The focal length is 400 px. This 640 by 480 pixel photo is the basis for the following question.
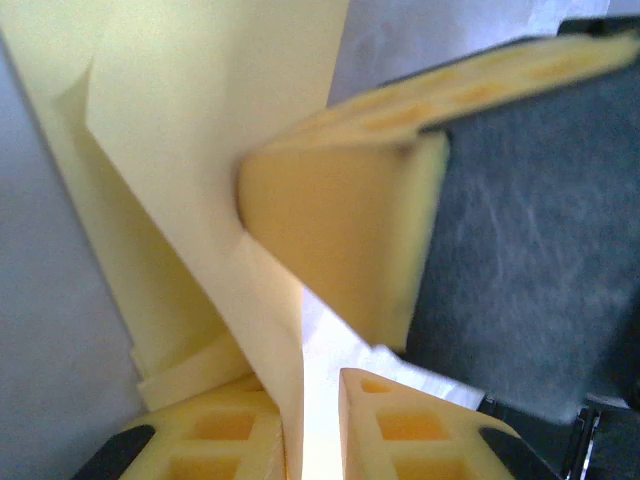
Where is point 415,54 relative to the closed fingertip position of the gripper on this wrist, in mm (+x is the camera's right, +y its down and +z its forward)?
(29, -90, 21)

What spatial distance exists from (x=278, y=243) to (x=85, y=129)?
0.033 metres

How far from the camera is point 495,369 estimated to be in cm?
6.0

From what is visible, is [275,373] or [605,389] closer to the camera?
[605,389]

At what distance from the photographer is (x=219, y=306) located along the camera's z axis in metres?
0.075

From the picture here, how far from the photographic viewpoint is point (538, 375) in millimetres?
61

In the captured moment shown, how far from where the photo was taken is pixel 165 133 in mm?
62

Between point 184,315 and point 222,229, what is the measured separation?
0.017 m

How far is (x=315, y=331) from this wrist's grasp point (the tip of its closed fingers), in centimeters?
1.7

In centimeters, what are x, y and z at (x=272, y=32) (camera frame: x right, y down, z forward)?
(-0.8, -3.9, 7.3)

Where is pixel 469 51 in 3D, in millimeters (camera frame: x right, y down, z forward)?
(58, -71, 145)

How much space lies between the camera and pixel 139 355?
0.067 meters

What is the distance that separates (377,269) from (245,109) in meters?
0.040

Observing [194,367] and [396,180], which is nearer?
[396,180]

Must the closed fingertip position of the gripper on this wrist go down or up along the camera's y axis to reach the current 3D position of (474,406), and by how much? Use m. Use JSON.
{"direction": "down", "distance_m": 0.096}

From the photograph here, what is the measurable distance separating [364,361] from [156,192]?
0.098 meters

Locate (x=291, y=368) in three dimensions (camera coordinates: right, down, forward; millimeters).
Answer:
(-5, 29, 90)

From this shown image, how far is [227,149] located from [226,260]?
0.81 inches

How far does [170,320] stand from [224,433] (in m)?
0.023

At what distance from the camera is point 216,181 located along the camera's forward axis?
71 mm

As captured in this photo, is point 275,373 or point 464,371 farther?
point 275,373

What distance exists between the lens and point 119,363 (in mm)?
64

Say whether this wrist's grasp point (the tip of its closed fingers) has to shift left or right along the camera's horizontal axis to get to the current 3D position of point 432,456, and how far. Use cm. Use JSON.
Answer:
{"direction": "right", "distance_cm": 1.7}

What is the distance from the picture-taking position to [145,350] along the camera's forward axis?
0.222 feet

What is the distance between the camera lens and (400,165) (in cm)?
4.7
